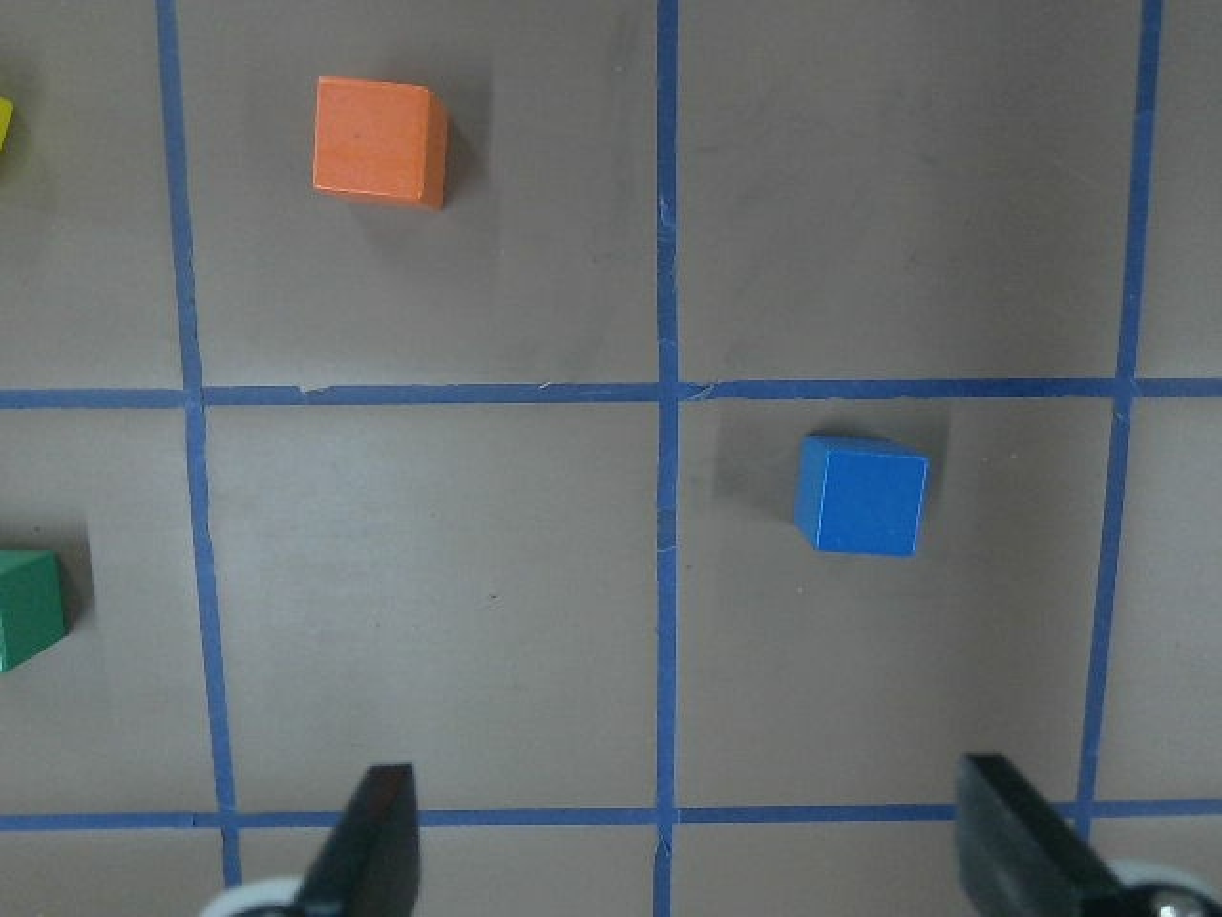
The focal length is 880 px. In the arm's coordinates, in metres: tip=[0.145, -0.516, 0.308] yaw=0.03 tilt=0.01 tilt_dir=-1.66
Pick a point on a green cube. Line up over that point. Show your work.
Green cube: at (31, 606)
Going straight down, the gripper lands at: (640, 507)
Gap right in the picture ~ -0.313 m
Gap up in the picture ~ -0.042 m
Picture right, in the arm's axes = (cos(yaw), sin(yaw)) = (cos(0.03), sin(0.03)) = (1.000, 0.030)
Picture up, in the arm's axes = (-sin(yaw), cos(yaw)) = (-0.030, 1.000)
Move = gap right * picture right + gap up * picture up = -0.313 * (1.000, 0.030) + (-0.042) * (-0.030, 1.000) = (-0.312, -0.051) m
Target = tip + move = (0.145, -0.516) + (-0.312, -0.051) = (-0.167, -0.567) m
Length of the move = sqrt((-0.312)**2 + (-0.051)**2) = 0.316 m
Lined up to begin with (within 0.02 m)? 0.316 >= 0.02, so no
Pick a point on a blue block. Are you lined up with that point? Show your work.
Blue block: at (860, 486)
Going straight down, the gripper lands at: (640, 507)
Gap right in the picture ~ 0.104 m
Gap up in the picture ~ 0.016 m
Picture right, in the arm's axes = (cos(yaw), sin(yaw)) = (cos(0.03), sin(0.03)) = (1.000, 0.030)
Picture up, in the arm's axes = (-sin(yaw), cos(yaw)) = (-0.030, 1.000)
Move = gap right * picture right + gap up * picture up = 0.104 * (1.000, 0.030) + 0.016 * (-0.030, 1.000) = (0.104, 0.019) m
Target = tip + move = (0.145, -0.516) + (0.104, 0.019) = (0.249, -0.497) m
Length of the move = sqrt(0.104**2 + 0.019**2) = 0.106 m
Lined up (within 0.02 m)? 0.106 >= 0.02, so no
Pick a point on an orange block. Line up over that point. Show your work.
Orange block: at (379, 132)
Going straight down, the gripper lands at: (640, 507)
Gap right in the picture ~ -0.115 m
Gap up in the picture ~ 0.180 m
Picture right, in the arm's axes = (cos(yaw), sin(yaw)) = (cos(0.03), sin(0.03)) = (1.000, 0.030)
Picture up, in the arm's axes = (-sin(yaw), cos(yaw)) = (-0.030, 1.000)
Move = gap right * picture right + gap up * picture up = -0.115 * (1.000, 0.030) + 0.180 * (-0.030, 1.000) = (-0.120, 0.177) m
Target = tip + move = (0.145, -0.516) + (-0.120, 0.177) = (0.025, -0.339) m
Length of the move = sqrt((-0.120)**2 + 0.177**2) = 0.214 m
Lined up to begin with (within 0.02 m)? 0.214 >= 0.02, so no
